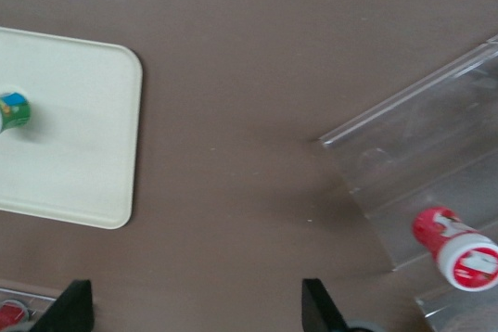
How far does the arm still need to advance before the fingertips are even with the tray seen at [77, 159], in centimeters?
The tray seen at [77, 159] is 36.5 centimeters ahead.
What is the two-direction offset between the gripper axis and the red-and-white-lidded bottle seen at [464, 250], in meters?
Shift 0.235 meters to the right and 0.054 meters down.
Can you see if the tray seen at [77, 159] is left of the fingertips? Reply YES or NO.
YES
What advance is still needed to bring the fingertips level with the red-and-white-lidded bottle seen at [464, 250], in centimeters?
The red-and-white-lidded bottle seen at [464, 250]: 17.1 centimeters.
